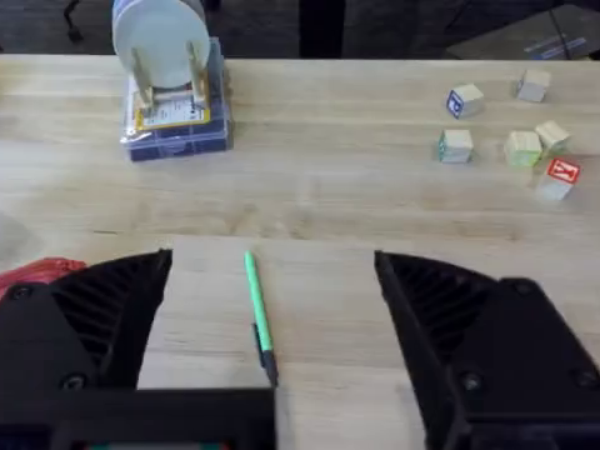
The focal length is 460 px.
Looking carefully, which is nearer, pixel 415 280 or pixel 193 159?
pixel 415 280

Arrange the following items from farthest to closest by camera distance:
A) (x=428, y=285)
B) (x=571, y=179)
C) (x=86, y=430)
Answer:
(x=571, y=179) > (x=428, y=285) > (x=86, y=430)

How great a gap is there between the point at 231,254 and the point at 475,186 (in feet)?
0.980

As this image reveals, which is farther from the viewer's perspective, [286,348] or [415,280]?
[286,348]

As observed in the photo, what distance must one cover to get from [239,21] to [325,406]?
6.881 ft

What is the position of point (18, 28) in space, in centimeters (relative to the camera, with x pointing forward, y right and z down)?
(226.7, -146.7, -102.7)

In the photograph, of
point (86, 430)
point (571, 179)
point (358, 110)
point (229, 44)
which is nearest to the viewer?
point (86, 430)

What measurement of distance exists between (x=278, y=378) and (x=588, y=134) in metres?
0.495

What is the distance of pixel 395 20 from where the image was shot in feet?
7.375

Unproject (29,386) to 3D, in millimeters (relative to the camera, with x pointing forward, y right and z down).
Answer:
(101, -62, 37)

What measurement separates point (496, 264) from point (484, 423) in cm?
43.7

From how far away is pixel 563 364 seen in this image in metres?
0.112

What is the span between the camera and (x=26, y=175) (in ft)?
1.853

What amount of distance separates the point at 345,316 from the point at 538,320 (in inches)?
13.67

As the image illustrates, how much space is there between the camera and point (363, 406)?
421 mm

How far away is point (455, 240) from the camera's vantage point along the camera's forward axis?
20.35 inches

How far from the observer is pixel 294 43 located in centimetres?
206.0

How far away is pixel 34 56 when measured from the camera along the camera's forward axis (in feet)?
2.280

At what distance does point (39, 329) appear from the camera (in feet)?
0.390

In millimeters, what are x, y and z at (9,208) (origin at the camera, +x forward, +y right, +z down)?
(536, -356, -21)

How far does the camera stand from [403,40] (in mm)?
2159

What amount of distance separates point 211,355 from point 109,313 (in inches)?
12.86

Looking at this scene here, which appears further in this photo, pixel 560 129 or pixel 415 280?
pixel 560 129
